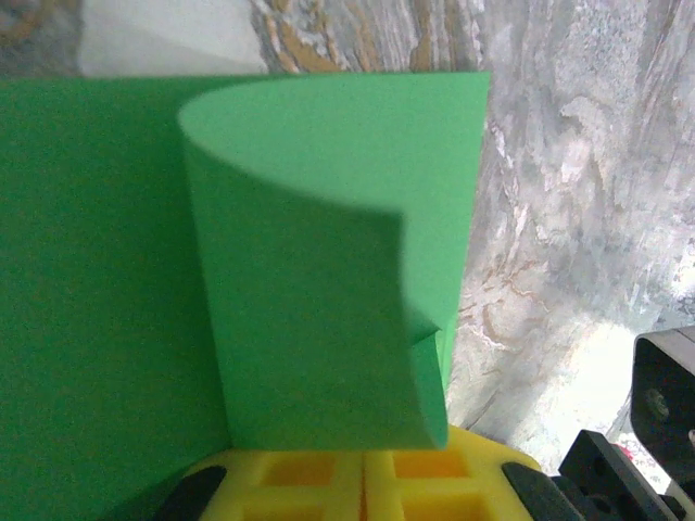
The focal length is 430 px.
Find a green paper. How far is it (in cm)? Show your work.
Position in the image: (333, 181)
Endpoints: (333, 76), (338, 448)
Size in the image = √((338 − 333)² + (448 − 76)²) = 372 px
Actual size ≈ 5.7 cm
Distance from the camera = focal length × actual size / size in the image = 430 × 5.7 / 372 = 6.6 cm
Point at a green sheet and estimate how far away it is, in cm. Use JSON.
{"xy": [112, 396], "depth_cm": 5.3}
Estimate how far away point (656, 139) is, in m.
0.215
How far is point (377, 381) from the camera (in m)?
0.063
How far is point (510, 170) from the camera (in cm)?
11.0
